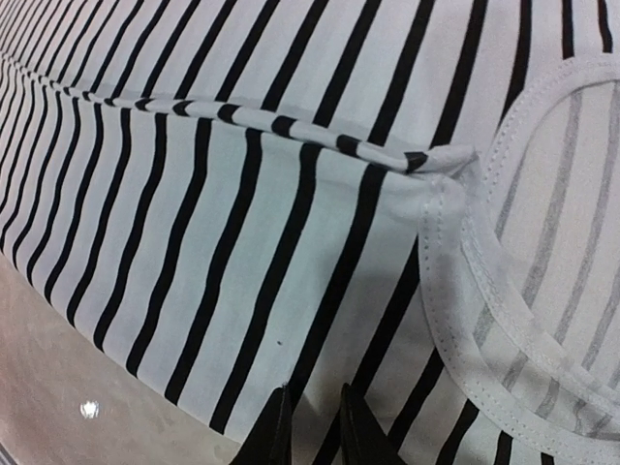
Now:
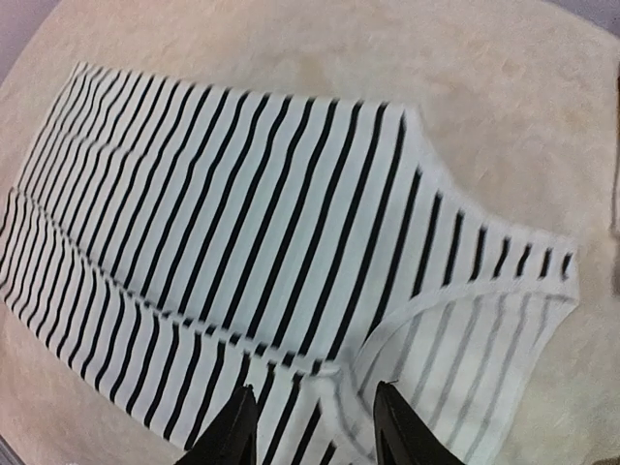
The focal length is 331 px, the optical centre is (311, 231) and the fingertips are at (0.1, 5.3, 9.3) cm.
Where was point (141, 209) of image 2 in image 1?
out of view
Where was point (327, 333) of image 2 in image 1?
[423, 113]
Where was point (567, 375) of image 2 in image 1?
out of view
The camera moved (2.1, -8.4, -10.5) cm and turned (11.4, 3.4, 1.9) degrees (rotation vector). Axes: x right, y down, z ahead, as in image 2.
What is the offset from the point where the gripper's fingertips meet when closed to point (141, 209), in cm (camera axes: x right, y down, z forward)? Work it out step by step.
Match in image 1: out of view, so can't triangulate
Depth by eye: about 24.5 cm
Right of the camera: about -13.8 cm
Down from the camera: about -1.7 cm
From the fingertips = (right, down, depth) - fingertips = (-13.8, -1.7, 24.5) - (0.1, 5.3, 9.3) = (-13.9, -7.0, 15.2) cm
If I closed now, would that point be between the fingertips? no
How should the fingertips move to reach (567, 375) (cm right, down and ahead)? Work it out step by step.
Match in image 1: out of view, so can't triangulate
Depth by eye: about 17.3 cm
Right of the camera: about 18.4 cm
Down from the camera: about 10.4 cm
From the fingertips = (right, down, depth) - fingertips = (18.4, 10.4, 17.3) - (0.1, 5.3, 9.3) = (18.3, 5.1, 8.0) cm
If I closed now, would that point be between the fingertips? no
